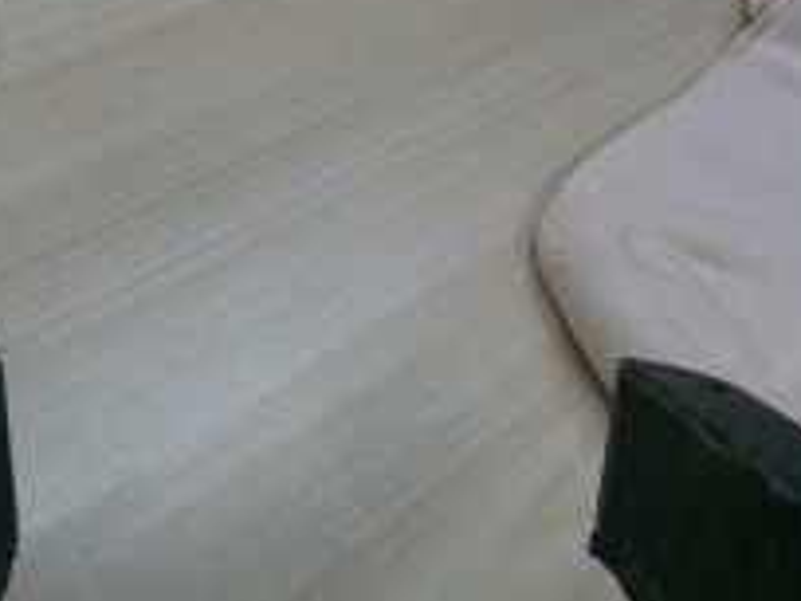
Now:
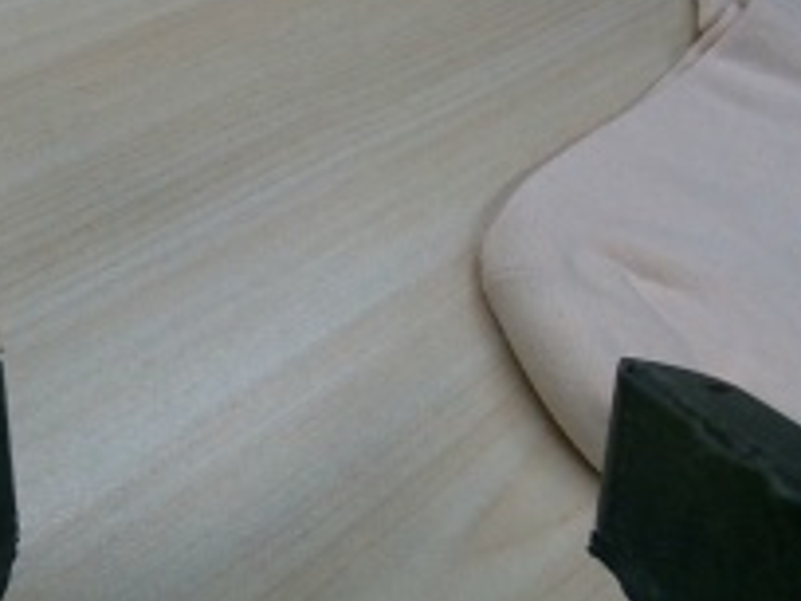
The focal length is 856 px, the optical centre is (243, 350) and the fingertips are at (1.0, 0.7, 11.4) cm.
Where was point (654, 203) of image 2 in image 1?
[709, 188]
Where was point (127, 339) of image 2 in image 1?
[191, 317]
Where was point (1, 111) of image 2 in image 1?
[64, 91]
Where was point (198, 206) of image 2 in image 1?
[257, 186]
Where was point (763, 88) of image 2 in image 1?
out of view
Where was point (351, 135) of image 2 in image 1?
[406, 117]
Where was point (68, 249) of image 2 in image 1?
[131, 228]
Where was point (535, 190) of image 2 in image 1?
[591, 173]
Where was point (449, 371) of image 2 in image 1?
[508, 352]
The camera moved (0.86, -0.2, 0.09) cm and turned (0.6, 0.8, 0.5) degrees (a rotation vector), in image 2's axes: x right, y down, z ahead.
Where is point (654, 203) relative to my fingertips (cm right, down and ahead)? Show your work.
Match in image 1: (709, 188)
Lens distortion: small
With the camera's turn undone = (709, 188) rotated by (-0.6, -0.8, -0.5) degrees = (691, 194)
Shift in x = 691 - 654 = 37 px
Pixels from centre = 691 - 243 = 448 px
Depth = (focal length * move right - pixels from centre * move ahead) / shift = (856 * 0.86 - 448 * 0.09) / 37 = (736.16 - 40.32) / 37 = 695.84 / 37 = 18.8 cm
Right of the camera = (x - centre x) * depth / focal length = (654 - 243) * 18.8 / 856 = 9.0 cm
Down from the camera = (y - centre y) * depth / focal length = (203 - 350) * 18.8 / 856 = -3.2 cm
Offset = (right, down, depth) - fingertips = (9.0, -3.2, 18.8) - (1.0, 0.7, 11.4) = (8.0, -3.9, 7.4) cm
Between the fingers? no
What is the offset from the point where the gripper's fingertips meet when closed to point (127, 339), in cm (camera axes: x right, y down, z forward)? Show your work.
Match in image 1: (191, 317)
Lens distortion: small
With the camera's turn undone = (191, 317) rotated by (-0.6, -0.8, -0.5) degrees = (179, 326)
Shift in x = 179 - 127 = 52 px
Pixels from centre = 179 - 243 = -64 px
Depth = (focal length * move right - pixels from centre * move ahead) / shift = (856 * 0.86 - (-64) * 0.09) / 52 = (736.16 - (-5.76)) / 52 = 741.92 / 52 = 14.3 cm
Right of the camera = (x - centre x) * depth / focal length = (127 - 243) * 14.3 / 856 = -1.9 cm
Down from the camera = (y - centre y) * depth / focal length = (339 - 350) * 14.3 / 856 = -0.2 cm
Offset = (right, down, depth) - fingertips = (-1.9, -0.2, 14.3) - (1.0, 0.7, 11.4) = (-2.9, -0.9, 2.9) cm
Between the fingers? no
